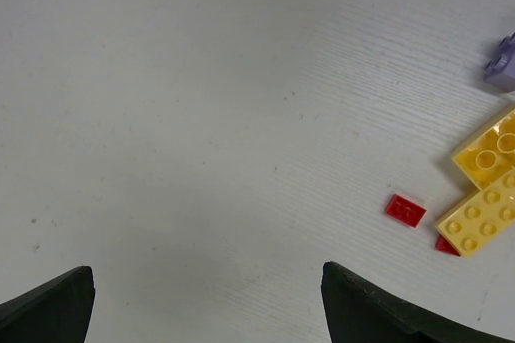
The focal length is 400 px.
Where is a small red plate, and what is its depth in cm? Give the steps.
Location: (406, 210)
Edge pixels: (388, 202), (421, 219)
Apparent span = sqrt((421 - 388)^2 + (219 - 202)^2) = 37 px
Actual span ≈ 2.7 cm
Distance = focal length * actual span / apparent span = 400 * 2.7 / 37 = 29.2 cm
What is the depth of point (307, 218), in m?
0.319
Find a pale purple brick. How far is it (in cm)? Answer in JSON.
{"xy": [514, 59], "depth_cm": 23.9}
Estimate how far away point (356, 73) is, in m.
0.290
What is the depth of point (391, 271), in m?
0.310
